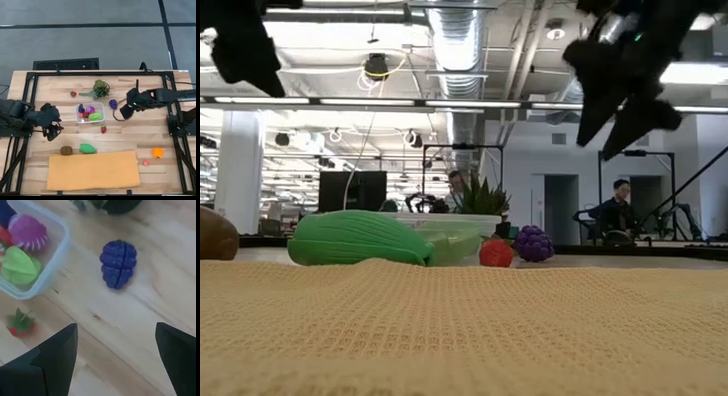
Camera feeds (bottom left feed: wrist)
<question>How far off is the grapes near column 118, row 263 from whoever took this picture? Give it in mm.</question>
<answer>218 mm</answer>
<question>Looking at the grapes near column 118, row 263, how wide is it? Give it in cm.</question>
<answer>4.3 cm</answer>
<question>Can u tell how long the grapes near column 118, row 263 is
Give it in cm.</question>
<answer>6.3 cm</answer>
